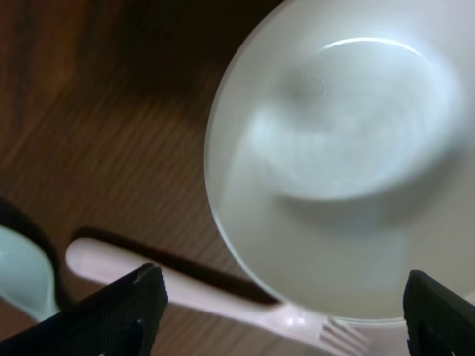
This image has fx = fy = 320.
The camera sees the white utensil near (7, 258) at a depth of 6.2 inches.
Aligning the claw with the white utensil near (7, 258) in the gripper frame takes 5.4 inches left and 1.2 inches down.
